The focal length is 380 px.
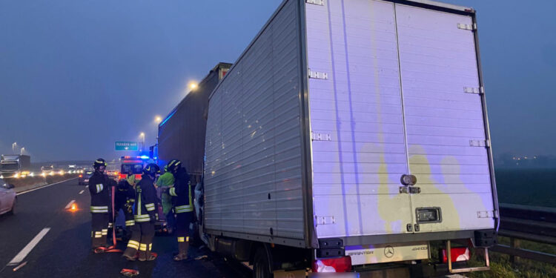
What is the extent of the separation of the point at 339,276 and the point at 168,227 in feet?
23.2

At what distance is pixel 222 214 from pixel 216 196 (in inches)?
23.3

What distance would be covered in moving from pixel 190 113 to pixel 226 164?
17.8 ft

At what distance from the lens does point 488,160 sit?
13.9 feet

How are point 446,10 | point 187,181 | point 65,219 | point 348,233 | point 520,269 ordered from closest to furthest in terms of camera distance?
1. point 348,233
2. point 446,10
3. point 520,269
4. point 187,181
5. point 65,219

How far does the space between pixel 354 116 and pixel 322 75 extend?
0.52 m

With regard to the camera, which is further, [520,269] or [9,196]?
[9,196]

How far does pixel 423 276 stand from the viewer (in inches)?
154

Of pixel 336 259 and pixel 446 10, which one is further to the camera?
pixel 446 10

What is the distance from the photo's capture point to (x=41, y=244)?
27.0 feet

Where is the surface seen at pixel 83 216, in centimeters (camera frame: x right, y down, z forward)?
(-653, 261, 1272)

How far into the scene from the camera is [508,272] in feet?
16.8

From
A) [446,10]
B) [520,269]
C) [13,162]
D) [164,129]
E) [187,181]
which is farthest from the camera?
[13,162]

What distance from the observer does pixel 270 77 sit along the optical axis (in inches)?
173

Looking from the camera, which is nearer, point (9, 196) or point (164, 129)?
point (9, 196)

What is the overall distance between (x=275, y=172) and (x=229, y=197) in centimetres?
190

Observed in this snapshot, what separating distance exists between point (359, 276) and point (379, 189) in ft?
2.82

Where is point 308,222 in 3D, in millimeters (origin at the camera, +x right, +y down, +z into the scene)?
(267, 744, 3365)

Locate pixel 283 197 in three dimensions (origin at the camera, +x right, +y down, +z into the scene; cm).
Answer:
(6, 60, 386)

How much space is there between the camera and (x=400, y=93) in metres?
3.99

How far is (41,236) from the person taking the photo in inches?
358

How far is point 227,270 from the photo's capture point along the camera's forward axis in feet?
20.8

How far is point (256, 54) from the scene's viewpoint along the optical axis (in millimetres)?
4988
